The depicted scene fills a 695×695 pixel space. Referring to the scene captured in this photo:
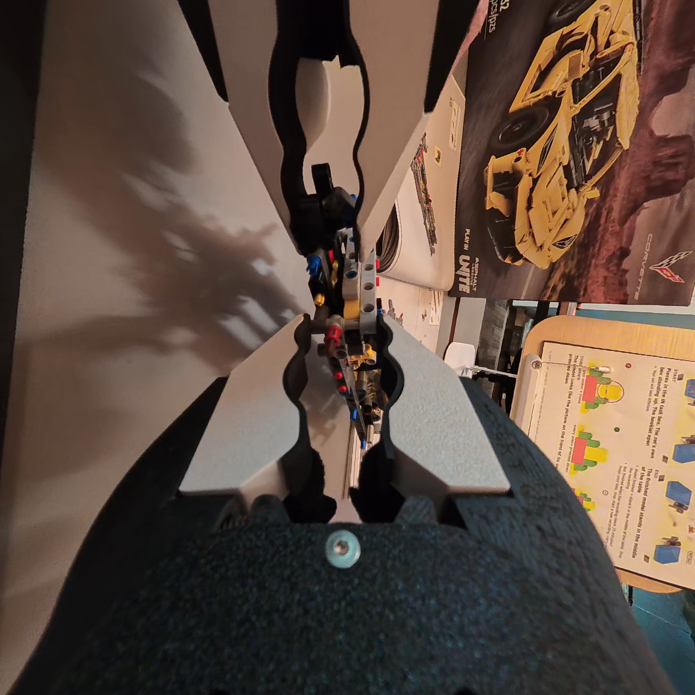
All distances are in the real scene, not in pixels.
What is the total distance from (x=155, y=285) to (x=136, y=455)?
0.096 metres

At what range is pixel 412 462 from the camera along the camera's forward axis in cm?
6.8

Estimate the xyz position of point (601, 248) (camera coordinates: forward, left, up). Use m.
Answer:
(0.349, -0.304, 0.118)

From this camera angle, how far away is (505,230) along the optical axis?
405 mm

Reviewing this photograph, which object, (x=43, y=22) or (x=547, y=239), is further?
(x=547, y=239)

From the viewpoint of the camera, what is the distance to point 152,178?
15.2 centimetres

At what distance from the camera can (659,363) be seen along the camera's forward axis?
0.378 metres

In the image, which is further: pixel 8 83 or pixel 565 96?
pixel 565 96

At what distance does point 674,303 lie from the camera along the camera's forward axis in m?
0.320

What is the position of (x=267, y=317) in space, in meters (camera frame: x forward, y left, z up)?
(0.218, 0.060, 0.022)

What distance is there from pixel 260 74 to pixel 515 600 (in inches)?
5.94

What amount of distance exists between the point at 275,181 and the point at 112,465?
16.8 cm

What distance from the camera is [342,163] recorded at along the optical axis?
253 mm

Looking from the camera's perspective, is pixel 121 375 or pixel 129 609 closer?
pixel 129 609

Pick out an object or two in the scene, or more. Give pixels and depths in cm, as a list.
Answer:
- model [353,285]: 14.1 cm
- instruction sheet [620,432]: 38.8 cm
- open booklet [413,226]: 31.6 cm
- table [112,188]: 14.0 cm

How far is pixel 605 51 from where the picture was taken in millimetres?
318

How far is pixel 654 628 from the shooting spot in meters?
3.001

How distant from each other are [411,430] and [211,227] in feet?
0.563
